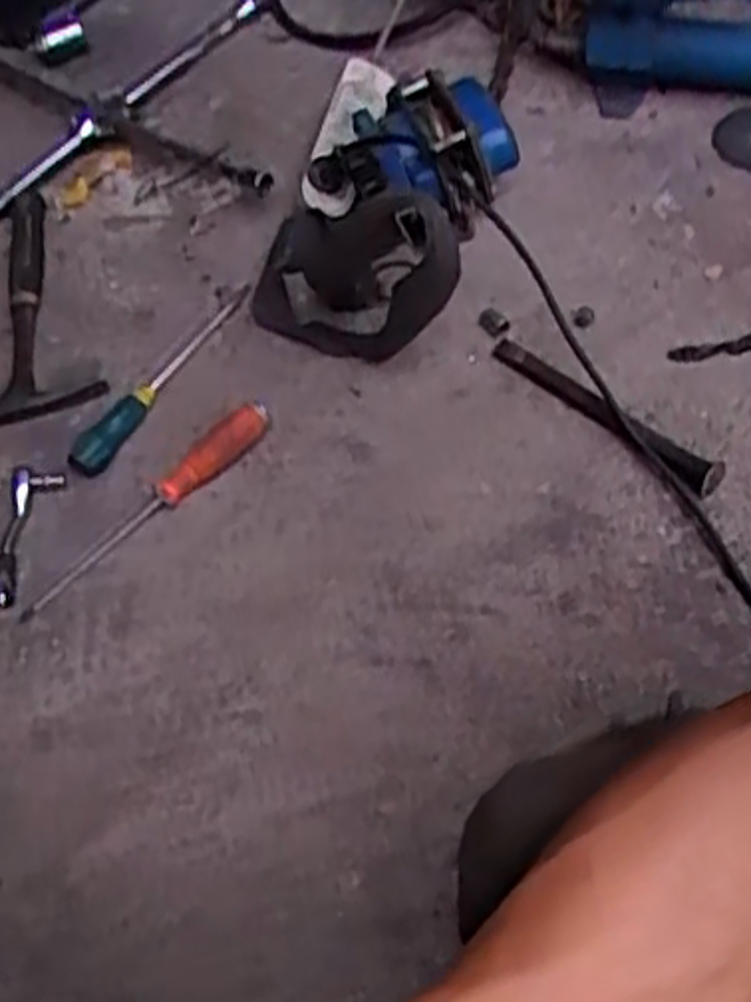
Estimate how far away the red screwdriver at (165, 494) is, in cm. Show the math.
Opposite edges: (21, 622), (265, 409)
True span across the line of sight ≈ 26.6 cm
Apparent span = sqrt((265 - 21)^2 + (622 - 409)^2) = 324 px
Focal length ≈ 1130 px
Depth = focal length * true span / apparent span = 1130 * 26.6 / 324 = 92.8 cm
